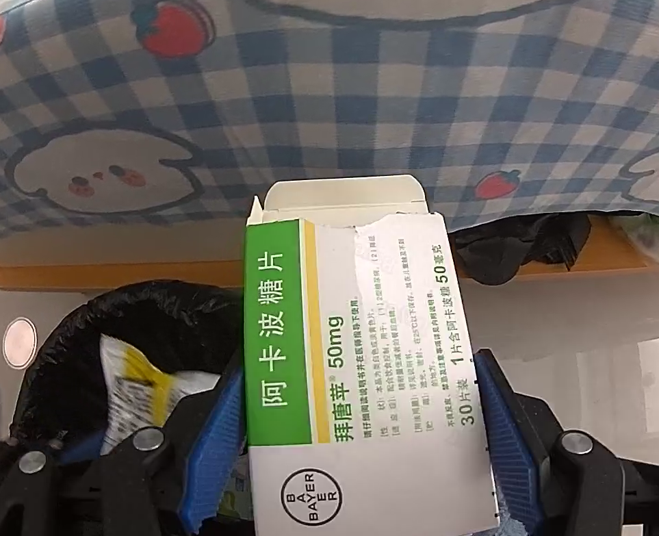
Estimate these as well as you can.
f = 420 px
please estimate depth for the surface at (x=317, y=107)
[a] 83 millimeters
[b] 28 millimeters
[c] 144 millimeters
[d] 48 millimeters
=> c
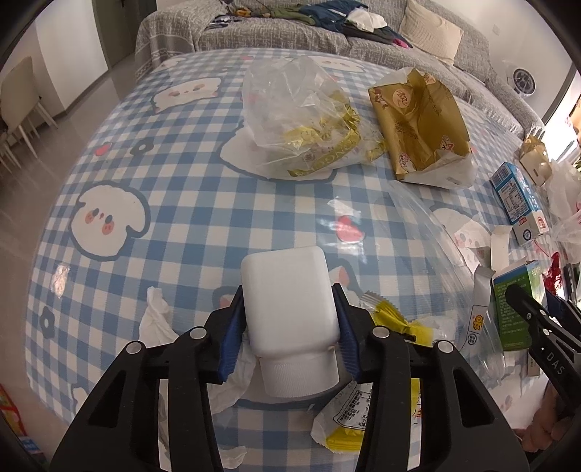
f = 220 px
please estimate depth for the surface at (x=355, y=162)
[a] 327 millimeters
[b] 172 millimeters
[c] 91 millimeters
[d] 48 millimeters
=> b
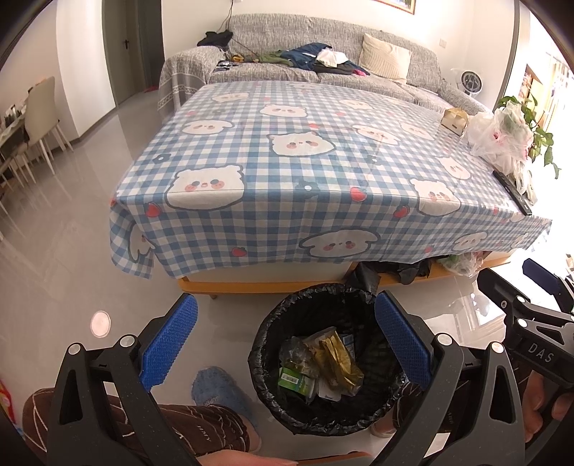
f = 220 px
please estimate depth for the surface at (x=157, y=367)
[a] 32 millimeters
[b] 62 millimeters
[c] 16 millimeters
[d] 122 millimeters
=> b
